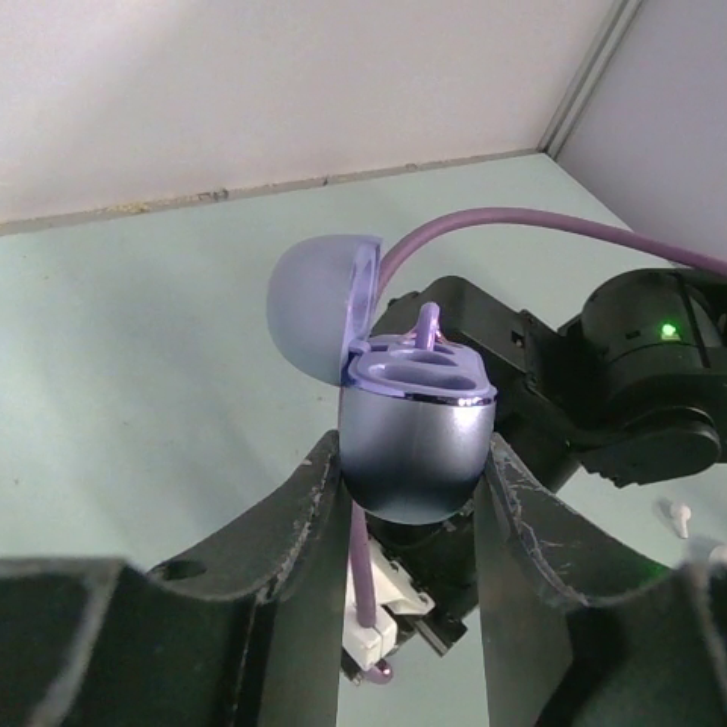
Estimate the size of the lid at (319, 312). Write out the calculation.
Physical size: about 2.5 cm
Endpoints: (313, 375), (327, 237)
Size in pixels = sqrt((327 - 313)^2 + (375 - 237)^2) = 139 px
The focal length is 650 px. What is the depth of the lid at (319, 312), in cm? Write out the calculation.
Depth = focal length * physical size / size in pixels = 650 * 2.5 / 139 = 11.7 cm
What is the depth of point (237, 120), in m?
0.626
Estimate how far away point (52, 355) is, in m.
0.469
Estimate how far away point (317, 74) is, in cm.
64.8
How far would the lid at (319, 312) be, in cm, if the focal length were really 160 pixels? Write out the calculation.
Depth = focal length * physical size / size in pixels = 160 * 2.5 / 139 = 2.9 cm
